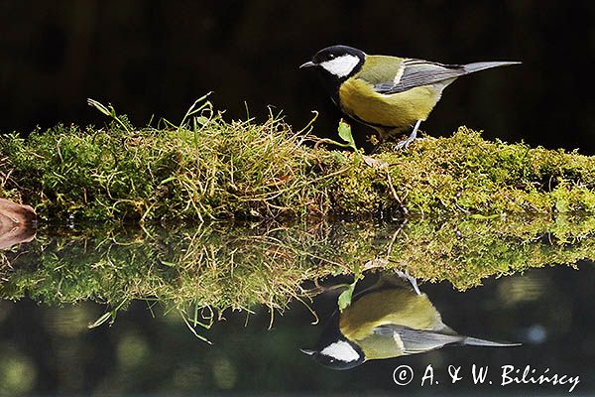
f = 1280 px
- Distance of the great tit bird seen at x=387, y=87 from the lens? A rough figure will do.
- 79 centimeters.
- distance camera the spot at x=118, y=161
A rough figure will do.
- 72 centimeters.
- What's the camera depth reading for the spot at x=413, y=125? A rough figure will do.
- 81 centimeters.
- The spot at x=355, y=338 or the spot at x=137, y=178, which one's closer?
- The spot at x=355, y=338.
